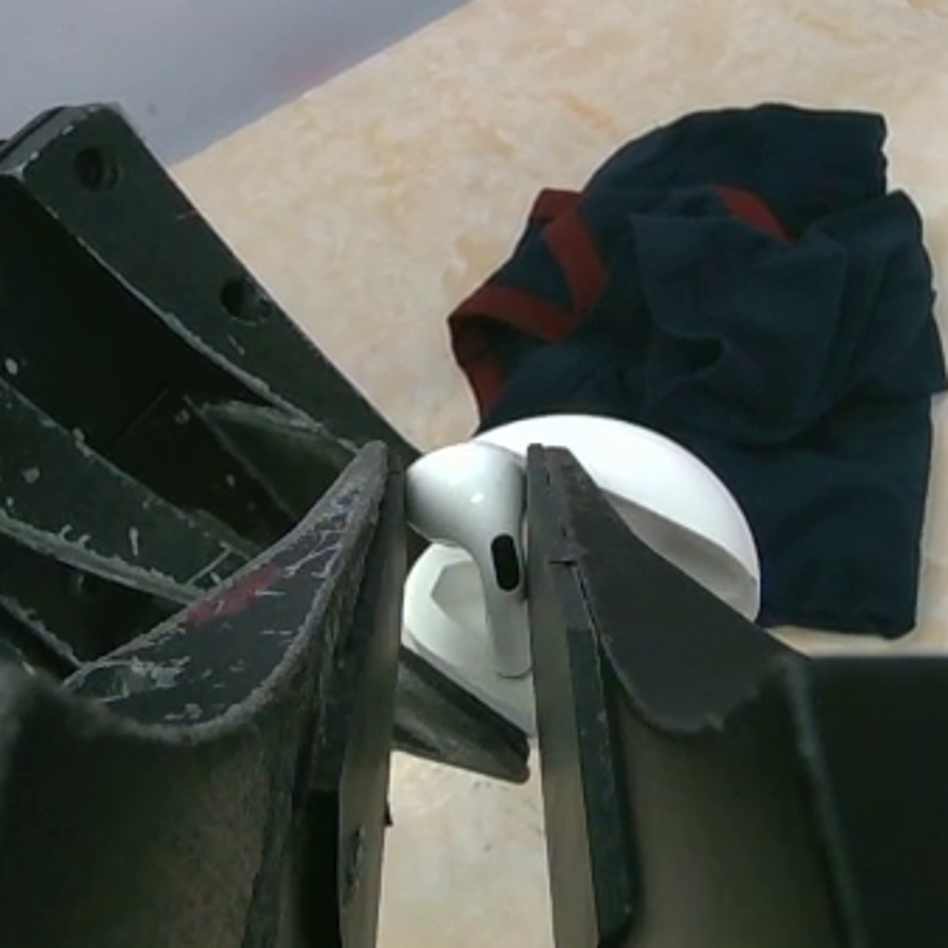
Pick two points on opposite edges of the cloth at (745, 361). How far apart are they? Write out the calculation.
Real size ≈ 21.1 cm
Endpoints: (451, 332), (945, 381)
Apparent size = √((945 − 451)² + (381 − 332)²) = 496 px
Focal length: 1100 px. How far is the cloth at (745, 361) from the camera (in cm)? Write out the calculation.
Distance from the camera = focal length × real size ÷ apparent size = 1100 × 21.1 ÷ 496 = 46.8 cm
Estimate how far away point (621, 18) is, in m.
0.671
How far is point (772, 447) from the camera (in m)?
0.410
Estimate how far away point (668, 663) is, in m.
0.078
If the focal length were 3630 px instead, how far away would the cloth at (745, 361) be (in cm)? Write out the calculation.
Distance from the camera = focal length × real size ÷ apparent size = 3630 × 21.1 ÷ 496 = 154.4 cm
